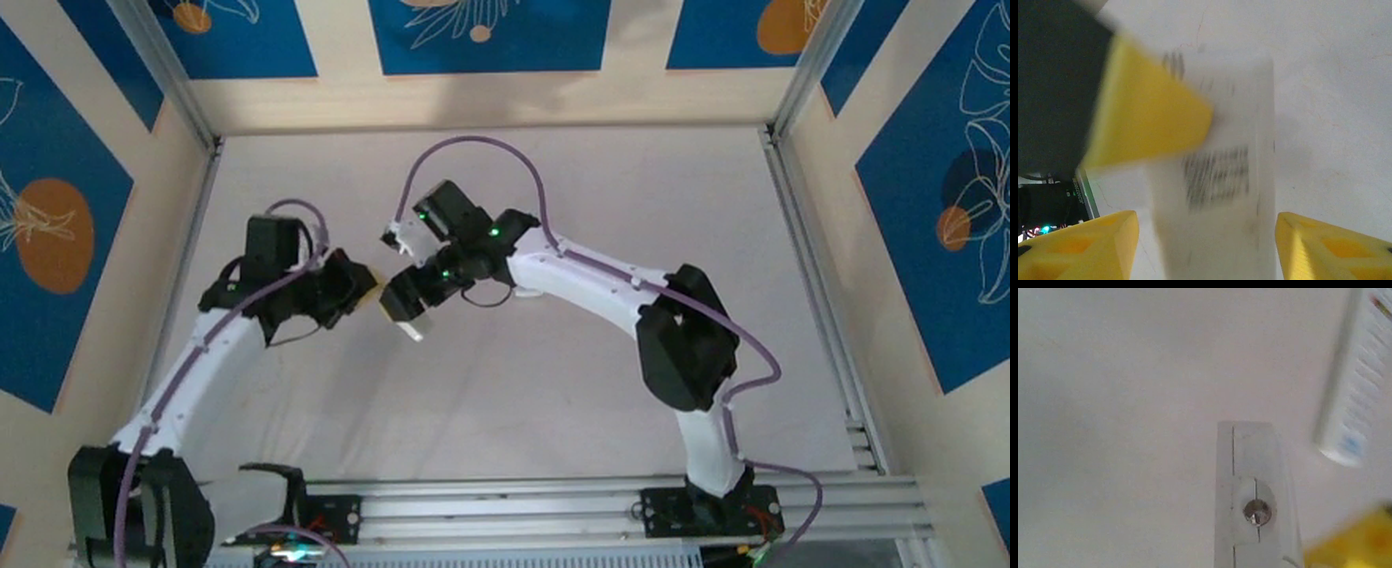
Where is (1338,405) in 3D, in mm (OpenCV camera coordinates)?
(109, -18, 334)

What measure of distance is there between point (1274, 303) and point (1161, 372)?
103mm

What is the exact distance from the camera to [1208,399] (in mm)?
271

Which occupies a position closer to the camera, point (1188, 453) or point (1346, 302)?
point (1188, 453)

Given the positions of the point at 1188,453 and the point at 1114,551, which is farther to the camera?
the point at 1188,453

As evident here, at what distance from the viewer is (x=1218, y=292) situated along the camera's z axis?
0.26m

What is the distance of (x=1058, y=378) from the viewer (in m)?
0.21

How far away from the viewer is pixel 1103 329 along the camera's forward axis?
222 mm

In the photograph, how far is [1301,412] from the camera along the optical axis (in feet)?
1.09

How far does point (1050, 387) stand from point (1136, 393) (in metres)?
0.05

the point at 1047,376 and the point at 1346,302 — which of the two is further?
the point at 1346,302

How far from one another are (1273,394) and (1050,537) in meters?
0.17

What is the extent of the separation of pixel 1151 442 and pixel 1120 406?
29 millimetres

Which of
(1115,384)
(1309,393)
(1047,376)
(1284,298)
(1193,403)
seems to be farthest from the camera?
(1309,393)

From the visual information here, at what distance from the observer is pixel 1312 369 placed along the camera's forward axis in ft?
1.09

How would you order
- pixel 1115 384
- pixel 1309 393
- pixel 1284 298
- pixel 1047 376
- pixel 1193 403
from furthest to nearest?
pixel 1309 393, pixel 1284 298, pixel 1193 403, pixel 1115 384, pixel 1047 376

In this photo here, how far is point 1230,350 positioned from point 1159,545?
13.1 centimetres

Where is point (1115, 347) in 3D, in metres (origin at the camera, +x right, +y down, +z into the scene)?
(-0.046, -0.042, 0.228)

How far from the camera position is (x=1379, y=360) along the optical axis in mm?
357

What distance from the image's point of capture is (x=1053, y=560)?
0.23 meters

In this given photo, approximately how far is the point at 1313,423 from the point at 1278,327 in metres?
0.09

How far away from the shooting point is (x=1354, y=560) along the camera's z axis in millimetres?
132

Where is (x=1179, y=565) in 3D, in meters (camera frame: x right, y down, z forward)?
(-0.016, 0.090, 0.278)
